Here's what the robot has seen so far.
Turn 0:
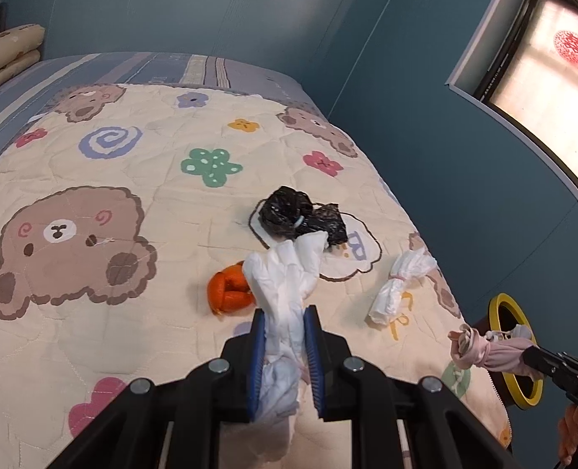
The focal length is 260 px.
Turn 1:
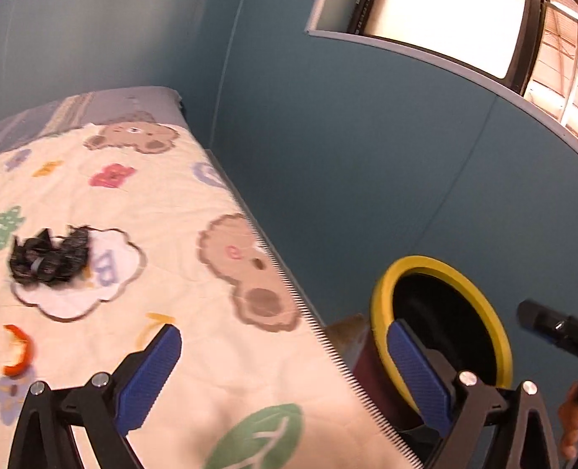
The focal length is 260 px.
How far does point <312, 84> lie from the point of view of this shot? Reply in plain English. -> Its depth is about 741 millimeters.
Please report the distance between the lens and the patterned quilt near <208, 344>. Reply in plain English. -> It's about 213 millimeters away.
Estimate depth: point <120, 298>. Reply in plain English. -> The camera is 224 millimeters from point <120, 298>.
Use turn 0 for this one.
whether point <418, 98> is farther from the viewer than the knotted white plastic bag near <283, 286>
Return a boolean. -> True
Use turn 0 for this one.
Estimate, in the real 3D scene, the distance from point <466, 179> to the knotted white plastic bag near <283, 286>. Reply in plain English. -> Roughly 889 millimeters.
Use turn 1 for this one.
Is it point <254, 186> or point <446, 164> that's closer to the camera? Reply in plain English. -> That's point <446, 164>.
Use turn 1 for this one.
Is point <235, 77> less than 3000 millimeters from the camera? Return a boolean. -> True
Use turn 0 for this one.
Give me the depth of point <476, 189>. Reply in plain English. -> Estimated at 683 millimeters.
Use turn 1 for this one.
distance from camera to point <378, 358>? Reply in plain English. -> I'd estimate 248 millimeters.
